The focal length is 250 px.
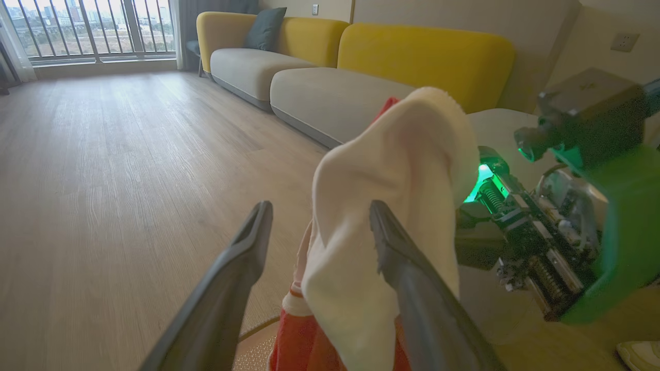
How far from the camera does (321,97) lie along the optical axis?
1350 millimetres

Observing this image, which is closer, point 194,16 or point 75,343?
point 75,343

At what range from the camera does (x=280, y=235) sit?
866 millimetres

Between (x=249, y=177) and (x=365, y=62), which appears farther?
(x=365, y=62)

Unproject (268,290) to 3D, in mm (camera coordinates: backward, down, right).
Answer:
(-689, 313, -162)

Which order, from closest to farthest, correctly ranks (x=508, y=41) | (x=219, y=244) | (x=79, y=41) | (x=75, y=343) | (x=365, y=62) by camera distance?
1. (x=75, y=343)
2. (x=219, y=244)
3. (x=508, y=41)
4. (x=365, y=62)
5. (x=79, y=41)

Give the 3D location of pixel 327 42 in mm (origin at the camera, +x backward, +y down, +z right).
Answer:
(-1968, -1061, -2)

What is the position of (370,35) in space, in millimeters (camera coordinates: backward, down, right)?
(-1747, -995, 301)

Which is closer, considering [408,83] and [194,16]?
[408,83]

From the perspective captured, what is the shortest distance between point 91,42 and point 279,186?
331.4 cm

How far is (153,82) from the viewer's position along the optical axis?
2.551m

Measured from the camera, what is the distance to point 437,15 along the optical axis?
174.5cm

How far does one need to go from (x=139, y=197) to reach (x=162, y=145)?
0.484 m

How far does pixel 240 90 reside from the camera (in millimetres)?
2128

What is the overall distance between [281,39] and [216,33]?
2.286 feet

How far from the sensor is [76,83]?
235.1cm

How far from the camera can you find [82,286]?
65.3 cm

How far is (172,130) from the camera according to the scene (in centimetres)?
156.2

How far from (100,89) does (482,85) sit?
3.061 m

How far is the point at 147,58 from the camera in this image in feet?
9.868

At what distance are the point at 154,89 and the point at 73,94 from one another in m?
0.621

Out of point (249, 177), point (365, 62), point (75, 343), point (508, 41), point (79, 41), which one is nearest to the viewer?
point (75, 343)

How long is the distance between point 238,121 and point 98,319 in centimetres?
139.6
